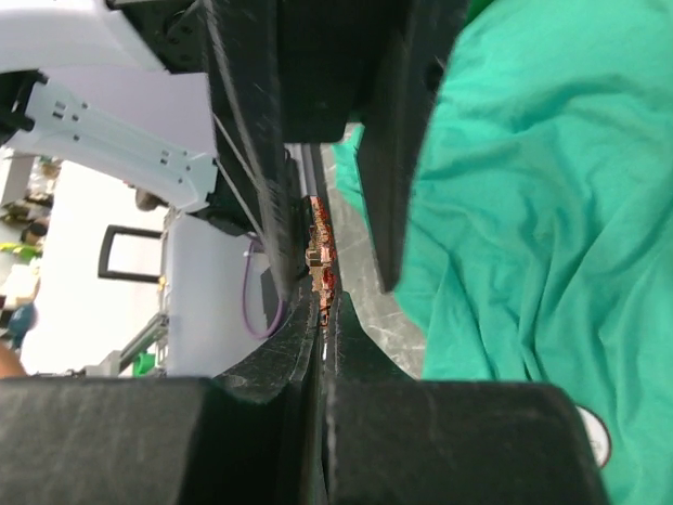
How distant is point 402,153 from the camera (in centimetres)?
15.1

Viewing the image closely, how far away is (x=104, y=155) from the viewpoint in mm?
423

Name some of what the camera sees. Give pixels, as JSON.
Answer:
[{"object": "brooch", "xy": [321, 255]}]

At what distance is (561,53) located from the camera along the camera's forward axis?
0.33m

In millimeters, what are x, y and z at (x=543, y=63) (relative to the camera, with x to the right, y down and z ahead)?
(169, -155, 341)

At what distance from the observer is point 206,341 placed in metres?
0.76

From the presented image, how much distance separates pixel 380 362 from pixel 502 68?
0.37 metres

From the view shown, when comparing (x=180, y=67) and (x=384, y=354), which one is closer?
(x=384, y=354)

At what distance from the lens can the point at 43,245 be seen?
2331 mm

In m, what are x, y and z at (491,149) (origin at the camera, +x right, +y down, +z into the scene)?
(0.136, -0.091, 0.369)

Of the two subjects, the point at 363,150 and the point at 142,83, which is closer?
the point at 363,150

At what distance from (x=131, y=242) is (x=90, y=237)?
1051mm

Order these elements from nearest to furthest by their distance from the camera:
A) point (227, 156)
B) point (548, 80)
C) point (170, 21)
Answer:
point (227, 156) < point (170, 21) < point (548, 80)

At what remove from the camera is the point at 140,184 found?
469mm

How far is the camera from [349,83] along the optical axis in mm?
174

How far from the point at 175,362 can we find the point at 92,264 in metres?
1.70

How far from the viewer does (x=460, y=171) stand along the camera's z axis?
0.40 meters

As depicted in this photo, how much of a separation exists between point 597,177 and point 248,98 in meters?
0.28
